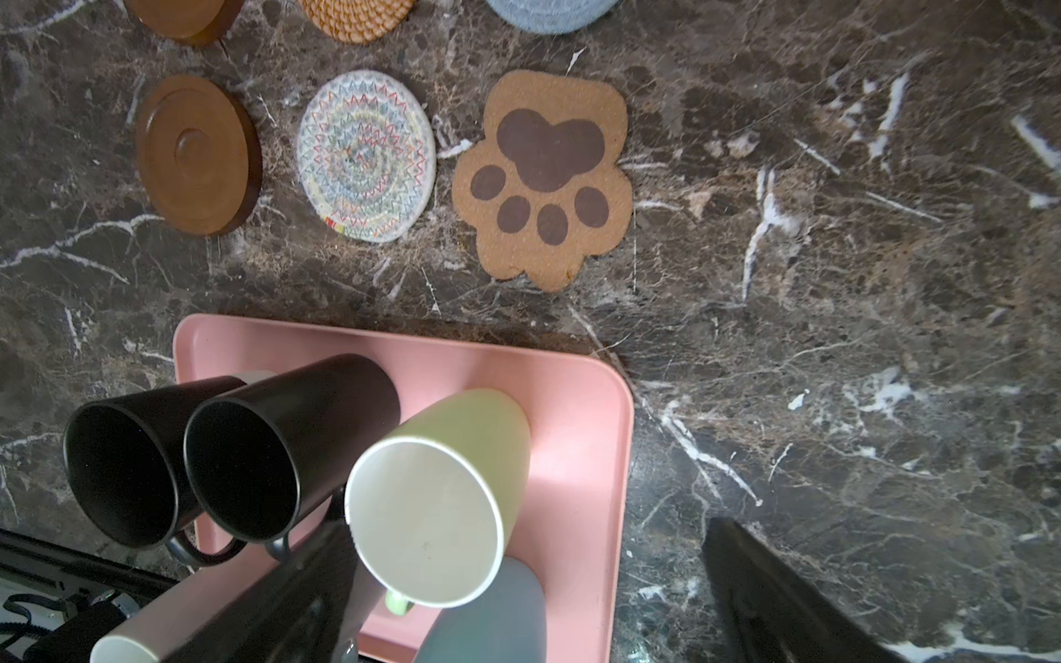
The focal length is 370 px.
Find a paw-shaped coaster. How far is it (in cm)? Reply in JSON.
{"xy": [543, 194], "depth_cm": 23.6}
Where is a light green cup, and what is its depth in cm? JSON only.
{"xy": [418, 473], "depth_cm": 21.9}
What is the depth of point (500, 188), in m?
0.241
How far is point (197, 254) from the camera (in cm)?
31.1
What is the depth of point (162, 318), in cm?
33.1
